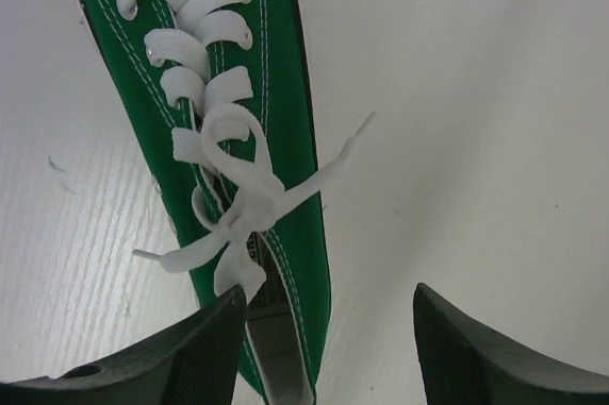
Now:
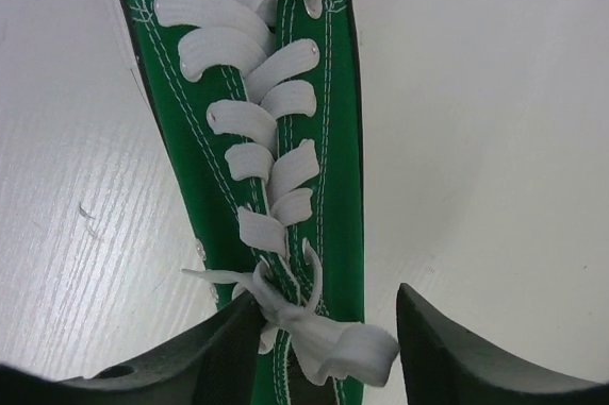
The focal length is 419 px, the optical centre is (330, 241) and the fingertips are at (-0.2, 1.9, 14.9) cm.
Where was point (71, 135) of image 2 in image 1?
[37, 98]
